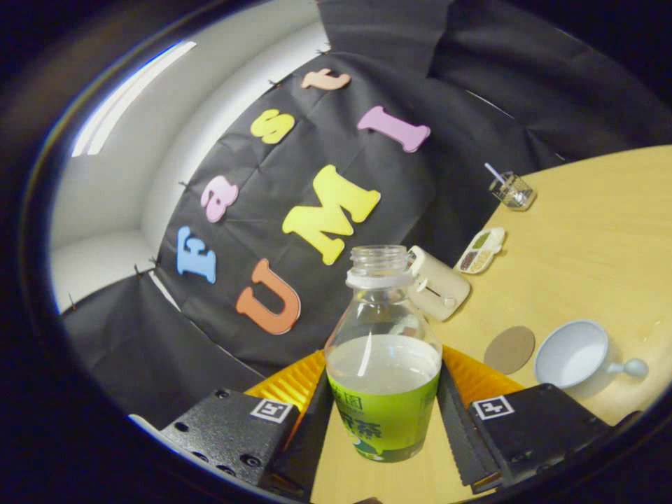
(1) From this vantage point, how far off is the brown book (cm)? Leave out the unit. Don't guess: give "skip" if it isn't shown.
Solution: skip
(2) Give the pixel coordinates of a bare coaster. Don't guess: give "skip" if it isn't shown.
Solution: <509, 349>
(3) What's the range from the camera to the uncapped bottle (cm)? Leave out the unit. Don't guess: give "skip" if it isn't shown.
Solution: 9.4
